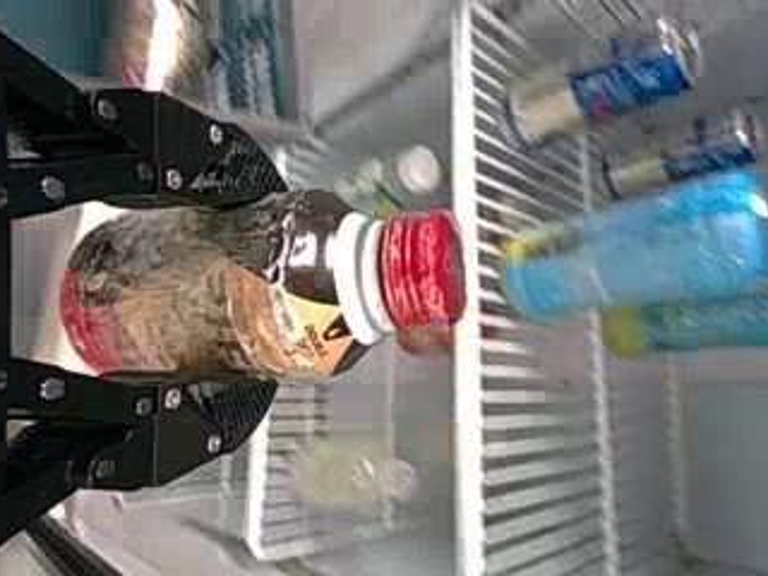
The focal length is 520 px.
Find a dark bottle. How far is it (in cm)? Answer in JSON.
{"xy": [169, 289], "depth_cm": 15.6}
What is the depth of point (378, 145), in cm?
61.9
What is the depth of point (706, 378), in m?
0.546
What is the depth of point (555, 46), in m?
0.453
